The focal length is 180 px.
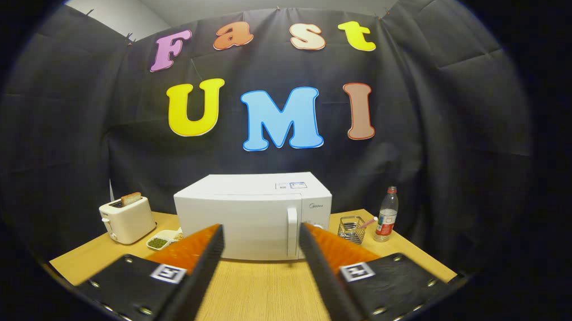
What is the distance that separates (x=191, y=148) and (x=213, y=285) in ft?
2.223

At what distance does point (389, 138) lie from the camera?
769mm

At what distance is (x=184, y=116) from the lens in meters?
0.761

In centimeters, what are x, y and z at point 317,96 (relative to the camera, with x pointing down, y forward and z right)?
(-32.4, 76.8, 14.5)

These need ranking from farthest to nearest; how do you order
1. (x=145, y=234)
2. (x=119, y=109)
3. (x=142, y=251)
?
1. (x=119, y=109)
2. (x=145, y=234)
3. (x=142, y=251)

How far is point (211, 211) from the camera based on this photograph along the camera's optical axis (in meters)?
0.404

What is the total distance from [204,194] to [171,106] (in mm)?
643

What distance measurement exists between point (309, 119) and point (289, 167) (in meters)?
0.255

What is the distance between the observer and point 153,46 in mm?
709

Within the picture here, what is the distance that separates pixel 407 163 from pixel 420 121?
0.268m

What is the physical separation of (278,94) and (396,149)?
24.42 inches

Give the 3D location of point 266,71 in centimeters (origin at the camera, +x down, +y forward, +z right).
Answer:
(-47.1, 75.8, -8.2)

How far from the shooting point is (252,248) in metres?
0.434

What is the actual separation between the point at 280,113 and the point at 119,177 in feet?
3.248

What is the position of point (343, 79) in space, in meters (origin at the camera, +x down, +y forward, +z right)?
(-0.429, 0.761, 0.282)

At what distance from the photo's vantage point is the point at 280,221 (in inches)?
16.42

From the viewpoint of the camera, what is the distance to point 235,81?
2.503 feet

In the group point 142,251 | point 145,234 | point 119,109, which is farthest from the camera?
point 119,109

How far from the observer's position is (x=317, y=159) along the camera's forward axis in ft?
2.617

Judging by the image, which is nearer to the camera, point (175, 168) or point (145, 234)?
point (145, 234)

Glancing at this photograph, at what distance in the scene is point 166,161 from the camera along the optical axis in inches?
30.27

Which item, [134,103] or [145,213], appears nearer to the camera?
[145,213]

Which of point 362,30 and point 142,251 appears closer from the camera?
point 142,251
